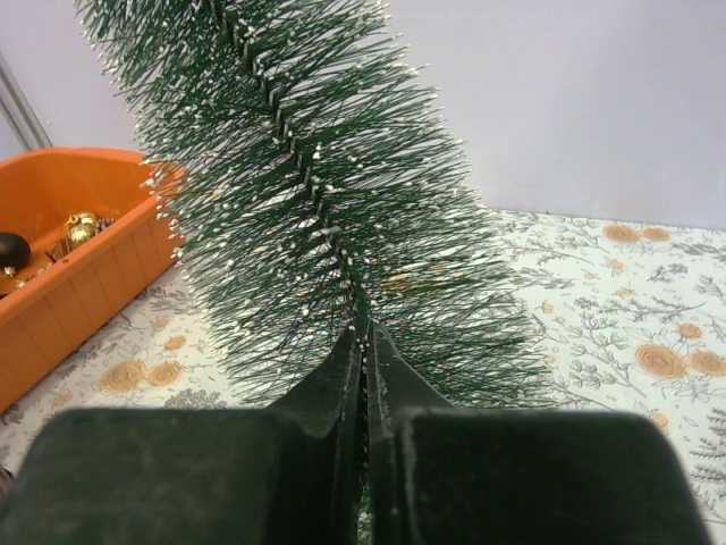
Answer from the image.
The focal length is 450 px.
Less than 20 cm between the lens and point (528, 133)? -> No
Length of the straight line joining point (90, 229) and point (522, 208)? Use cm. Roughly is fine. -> 57 cm
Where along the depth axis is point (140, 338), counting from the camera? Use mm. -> 457 mm
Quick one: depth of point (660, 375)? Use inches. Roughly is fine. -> 15 in
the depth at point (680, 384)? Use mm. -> 375 mm
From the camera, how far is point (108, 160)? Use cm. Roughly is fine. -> 55 cm
